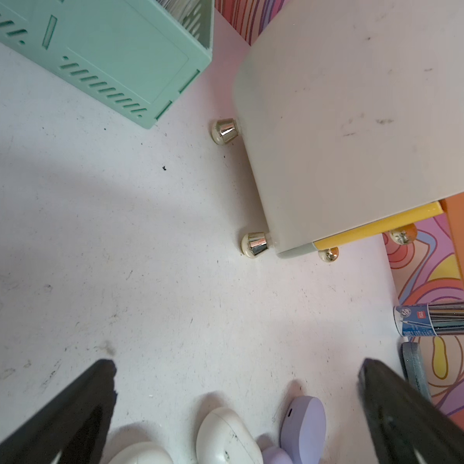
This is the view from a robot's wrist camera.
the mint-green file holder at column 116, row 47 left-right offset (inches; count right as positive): -3
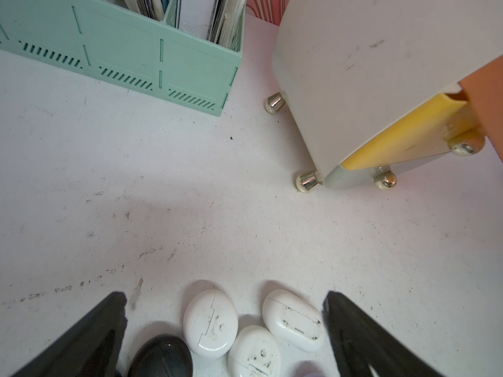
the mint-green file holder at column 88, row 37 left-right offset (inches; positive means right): -5
